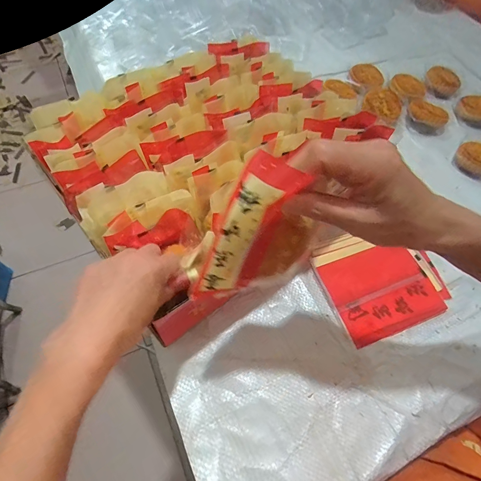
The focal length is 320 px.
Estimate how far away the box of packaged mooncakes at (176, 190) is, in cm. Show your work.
Endpoints: (99, 253), (323, 81)
True size ~ 40.6 cm
Size in pixels = sqrt((323 - 99)**2 + (253 - 81)**2) = 282 px
Depth = focal length * true size / size in pixels = 320 * 40.6 / 282 = 46.1 cm
